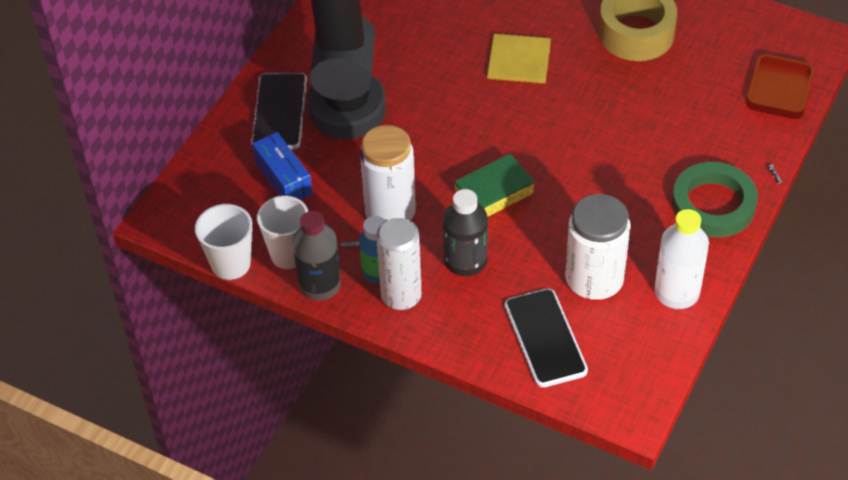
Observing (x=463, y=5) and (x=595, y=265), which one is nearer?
(x=595, y=265)

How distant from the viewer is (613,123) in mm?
2373

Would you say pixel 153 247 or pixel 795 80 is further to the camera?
pixel 795 80

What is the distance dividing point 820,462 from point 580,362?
3.680 feet

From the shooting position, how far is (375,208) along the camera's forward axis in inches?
87.86

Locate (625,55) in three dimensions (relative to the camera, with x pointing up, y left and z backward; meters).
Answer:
(0.270, -0.295, -2.444)

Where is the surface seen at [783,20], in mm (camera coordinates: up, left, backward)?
(328, -536, -2491)

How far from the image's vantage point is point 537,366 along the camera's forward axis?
2.112 metres

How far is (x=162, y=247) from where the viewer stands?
7.399 ft

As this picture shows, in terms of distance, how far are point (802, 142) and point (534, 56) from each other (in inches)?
15.98

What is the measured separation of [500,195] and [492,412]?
97.3cm

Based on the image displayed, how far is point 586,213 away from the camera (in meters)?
2.101

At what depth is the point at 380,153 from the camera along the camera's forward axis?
85.01 inches

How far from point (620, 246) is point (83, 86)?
699mm

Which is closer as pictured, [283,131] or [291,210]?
[291,210]

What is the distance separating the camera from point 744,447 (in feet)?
10.147

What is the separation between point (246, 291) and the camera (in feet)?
7.262
